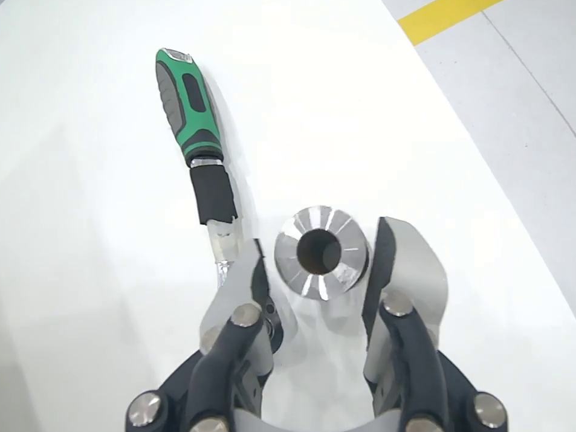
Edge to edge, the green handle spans 2.8 cm.
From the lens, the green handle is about 17.0 cm away.
